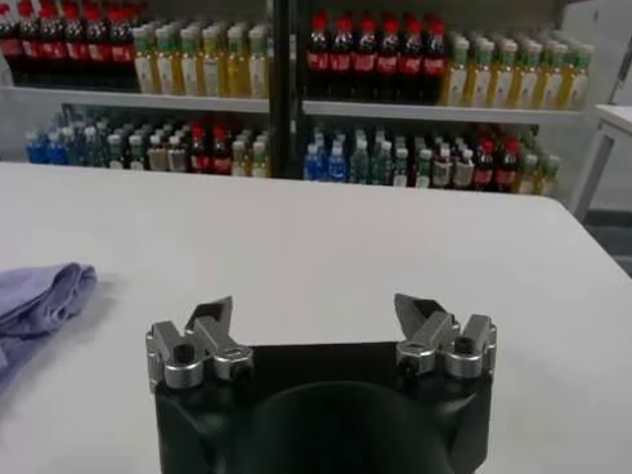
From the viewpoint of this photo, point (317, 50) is 1.29m away.
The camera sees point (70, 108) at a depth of 1.64m.
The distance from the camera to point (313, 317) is 0.37m.
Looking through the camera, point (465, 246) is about 0.48m away.
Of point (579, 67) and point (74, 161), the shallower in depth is point (579, 67).
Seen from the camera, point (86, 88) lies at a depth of 1.37m.
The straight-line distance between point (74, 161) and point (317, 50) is 0.91m.
